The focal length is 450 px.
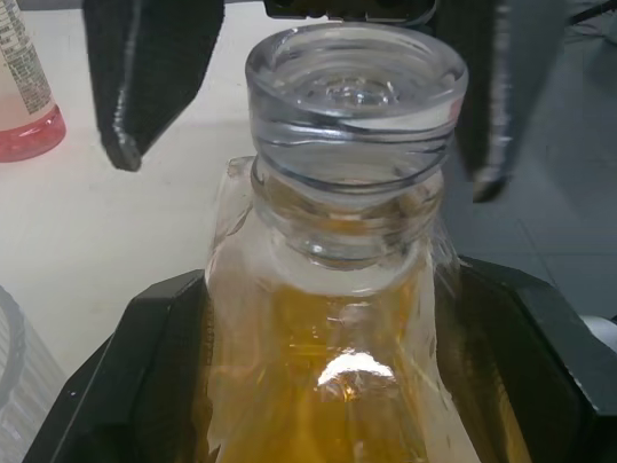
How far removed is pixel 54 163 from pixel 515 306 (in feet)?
1.06

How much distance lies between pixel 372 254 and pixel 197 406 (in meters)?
0.04

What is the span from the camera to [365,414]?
6.9 centimetres

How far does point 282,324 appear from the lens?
0.07 metres

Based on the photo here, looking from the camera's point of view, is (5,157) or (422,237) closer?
(422,237)

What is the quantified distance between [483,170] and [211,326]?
5.1 centimetres

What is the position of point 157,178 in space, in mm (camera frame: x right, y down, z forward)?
(-101, -35, 298)

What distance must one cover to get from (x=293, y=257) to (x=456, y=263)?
0.03 metres

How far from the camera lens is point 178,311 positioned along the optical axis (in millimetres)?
71

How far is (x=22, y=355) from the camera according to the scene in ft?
0.31

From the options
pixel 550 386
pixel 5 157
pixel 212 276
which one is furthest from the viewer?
pixel 5 157

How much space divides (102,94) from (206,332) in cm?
4.2

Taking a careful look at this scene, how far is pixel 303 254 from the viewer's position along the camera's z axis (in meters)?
0.08

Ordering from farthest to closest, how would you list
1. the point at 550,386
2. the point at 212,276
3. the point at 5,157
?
the point at 5,157, the point at 212,276, the point at 550,386

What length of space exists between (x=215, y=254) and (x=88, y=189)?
23.6cm

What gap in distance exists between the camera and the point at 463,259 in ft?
0.27

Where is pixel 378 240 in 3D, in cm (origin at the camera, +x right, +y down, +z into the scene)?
(1.1, 0.1, 7.5)

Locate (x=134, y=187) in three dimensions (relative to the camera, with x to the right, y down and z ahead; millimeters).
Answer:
(-113, -29, 290)

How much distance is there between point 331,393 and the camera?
70 mm

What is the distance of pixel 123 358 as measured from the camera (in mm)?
61

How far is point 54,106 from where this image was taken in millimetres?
317

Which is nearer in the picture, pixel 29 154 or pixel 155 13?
pixel 155 13

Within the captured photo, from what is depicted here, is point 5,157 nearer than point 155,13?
No
